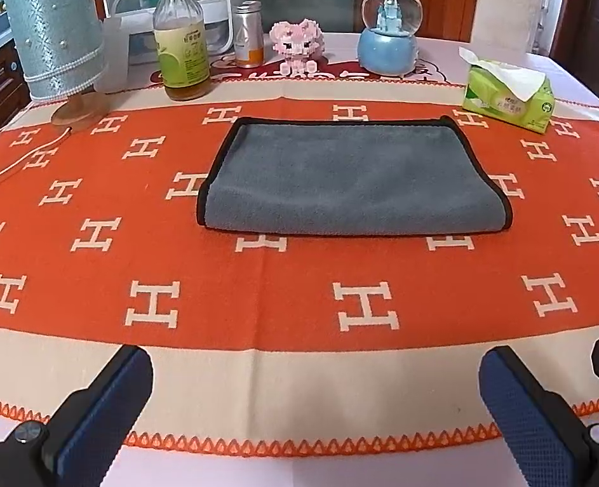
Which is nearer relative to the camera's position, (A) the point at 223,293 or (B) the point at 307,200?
(A) the point at 223,293

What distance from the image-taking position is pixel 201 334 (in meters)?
0.29

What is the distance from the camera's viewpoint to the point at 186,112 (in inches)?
20.46

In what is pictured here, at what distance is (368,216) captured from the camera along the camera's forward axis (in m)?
0.35

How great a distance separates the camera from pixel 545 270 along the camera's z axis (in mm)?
320

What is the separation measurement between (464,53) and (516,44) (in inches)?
17.55

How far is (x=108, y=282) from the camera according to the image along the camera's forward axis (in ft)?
1.07

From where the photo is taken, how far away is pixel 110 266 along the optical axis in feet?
1.10

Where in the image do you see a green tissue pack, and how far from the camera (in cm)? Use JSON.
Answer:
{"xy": [508, 97], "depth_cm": 46.2}

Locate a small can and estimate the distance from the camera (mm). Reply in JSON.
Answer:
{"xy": [249, 32], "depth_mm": 579}

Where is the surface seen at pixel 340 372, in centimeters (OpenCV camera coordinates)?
(2.9, 9.2, 26.9)

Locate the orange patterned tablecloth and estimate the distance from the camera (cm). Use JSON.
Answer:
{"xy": [251, 310], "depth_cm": 30.5}

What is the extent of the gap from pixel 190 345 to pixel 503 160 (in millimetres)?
414

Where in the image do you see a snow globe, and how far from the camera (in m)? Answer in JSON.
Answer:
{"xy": [389, 30], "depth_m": 0.549}

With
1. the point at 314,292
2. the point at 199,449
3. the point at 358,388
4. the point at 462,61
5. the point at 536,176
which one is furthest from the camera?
the point at 462,61

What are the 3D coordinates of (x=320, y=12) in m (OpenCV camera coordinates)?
(0.045, -0.530, 0.787)

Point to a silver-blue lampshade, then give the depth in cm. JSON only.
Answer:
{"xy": [54, 40], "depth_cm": 39.2}

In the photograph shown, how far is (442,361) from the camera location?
0.885ft

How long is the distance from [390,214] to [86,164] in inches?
15.02

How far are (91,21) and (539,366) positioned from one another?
2.149 feet

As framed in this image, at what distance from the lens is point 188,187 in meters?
0.41

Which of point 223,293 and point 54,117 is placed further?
point 54,117

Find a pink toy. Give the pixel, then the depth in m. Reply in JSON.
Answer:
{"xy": [298, 45], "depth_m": 0.567}
